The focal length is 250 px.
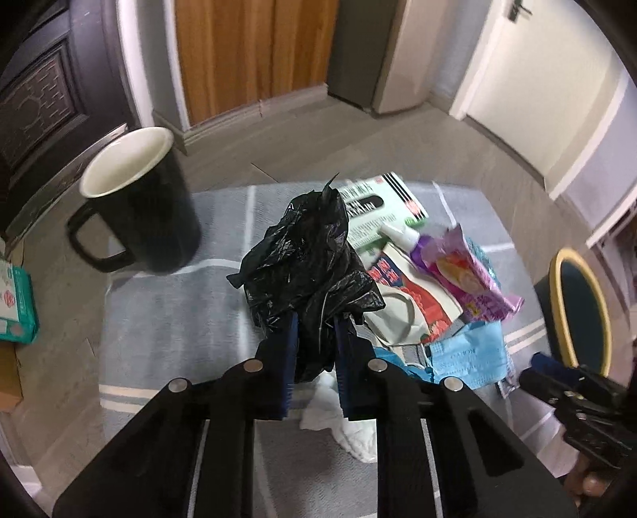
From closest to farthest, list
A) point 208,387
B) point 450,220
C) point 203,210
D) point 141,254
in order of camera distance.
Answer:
point 208,387
point 141,254
point 203,210
point 450,220

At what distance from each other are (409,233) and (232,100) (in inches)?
27.31

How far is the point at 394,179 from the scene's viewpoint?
0.890ft

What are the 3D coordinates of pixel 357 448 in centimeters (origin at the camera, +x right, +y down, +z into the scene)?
(3.1, 13.7, 14.0)

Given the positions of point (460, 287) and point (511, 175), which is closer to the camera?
point (460, 287)

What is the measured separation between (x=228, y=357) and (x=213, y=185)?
1.706 ft

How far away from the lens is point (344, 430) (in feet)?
0.49

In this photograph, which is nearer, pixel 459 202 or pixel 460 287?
pixel 460 287

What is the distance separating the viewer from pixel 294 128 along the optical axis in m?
0.74

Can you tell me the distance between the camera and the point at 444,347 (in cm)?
18.6

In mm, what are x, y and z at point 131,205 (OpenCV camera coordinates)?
(-123, -37, 127)

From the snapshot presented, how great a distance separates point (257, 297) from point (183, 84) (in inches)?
26.07

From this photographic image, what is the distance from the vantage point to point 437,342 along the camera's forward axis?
0.651 feet

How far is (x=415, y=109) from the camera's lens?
994 mm

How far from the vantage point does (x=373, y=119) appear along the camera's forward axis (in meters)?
0.84

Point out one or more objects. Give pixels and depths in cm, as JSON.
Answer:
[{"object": "black mug", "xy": [139, 199], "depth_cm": 12.9}, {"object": "crumpled black plastic bag", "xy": [306, 259], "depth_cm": 12.2}, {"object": "grey mat", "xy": [167, 319], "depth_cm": 18.3}]

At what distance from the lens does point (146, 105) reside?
0.62 m

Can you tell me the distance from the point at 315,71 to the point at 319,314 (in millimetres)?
975
